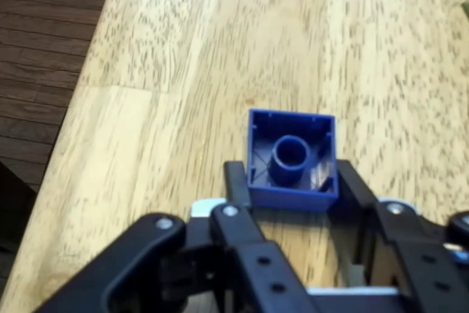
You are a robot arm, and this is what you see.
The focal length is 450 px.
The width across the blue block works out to 1.2 in.
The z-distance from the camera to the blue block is 6.5 in.
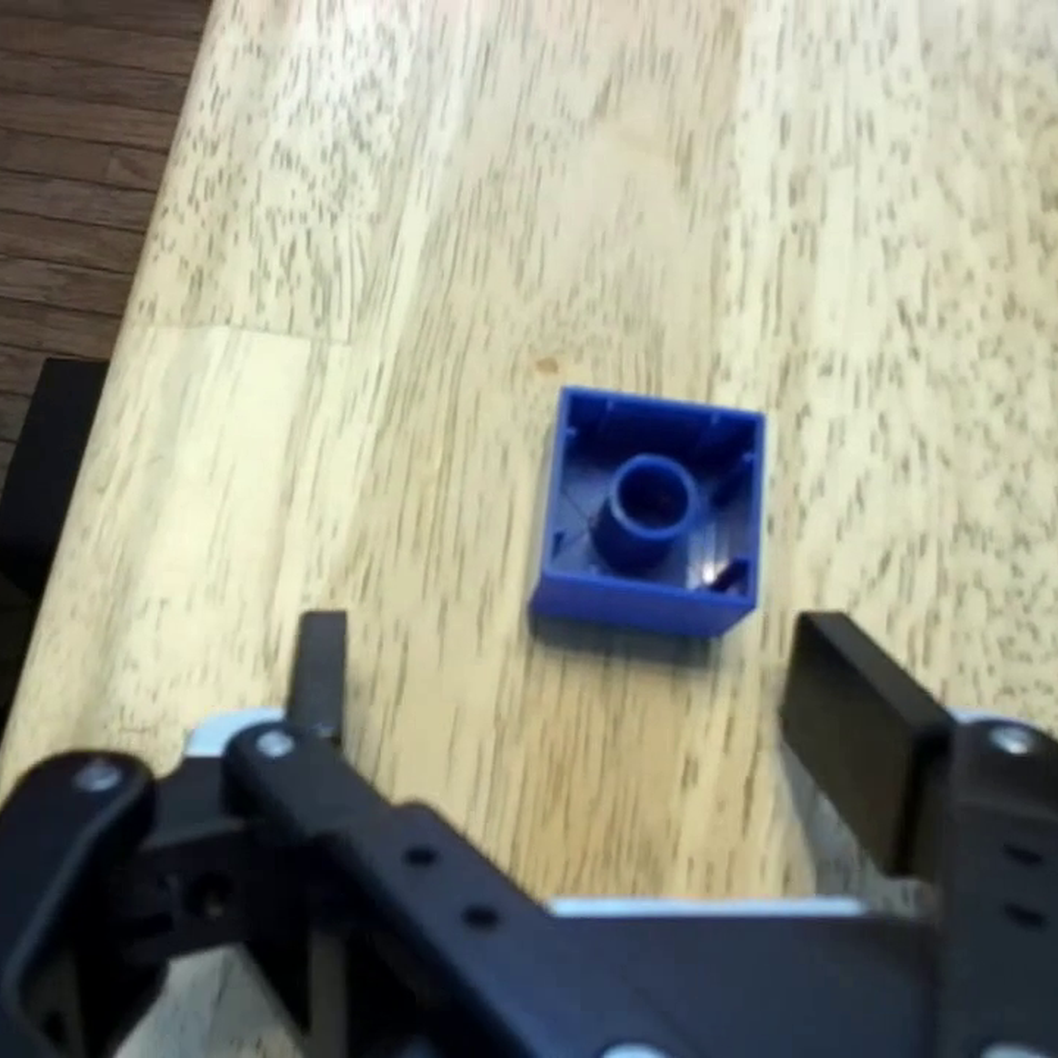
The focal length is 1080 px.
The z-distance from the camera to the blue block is 6.7 in.
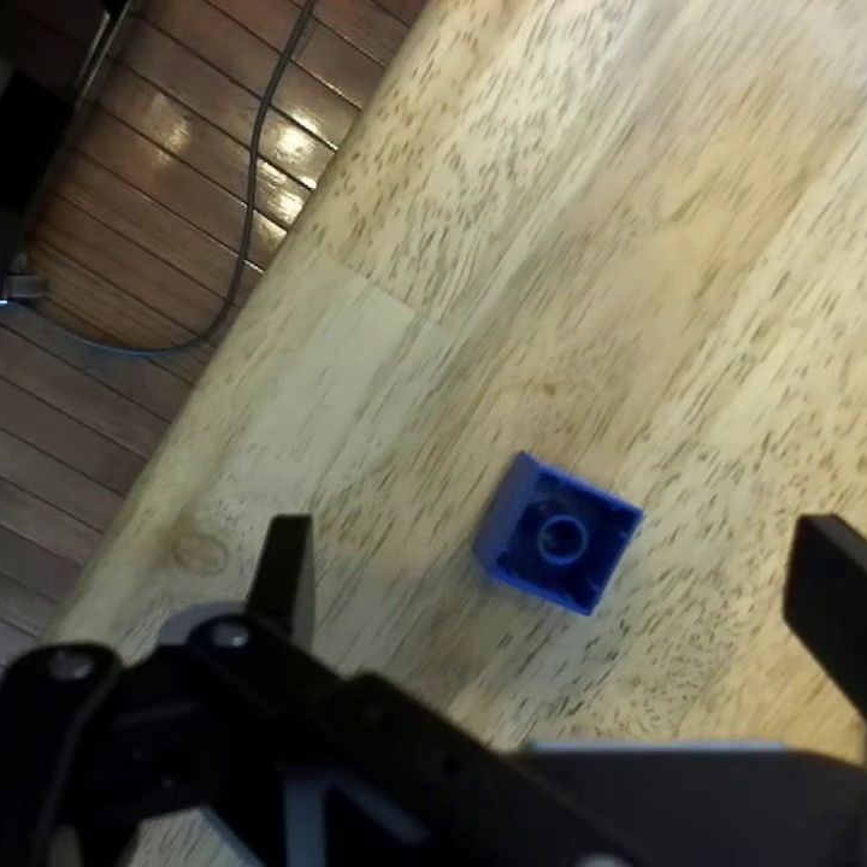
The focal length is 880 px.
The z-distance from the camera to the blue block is 9.3 in.
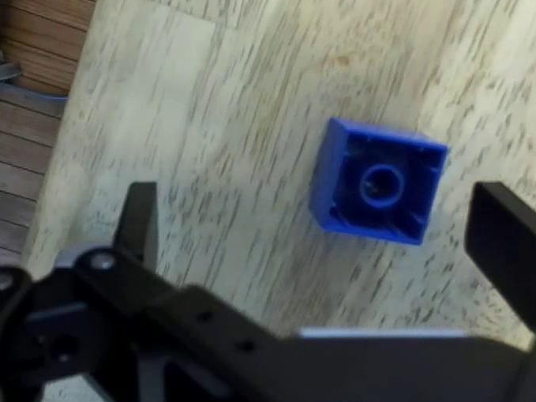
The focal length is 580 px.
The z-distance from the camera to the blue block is 6.8 in.
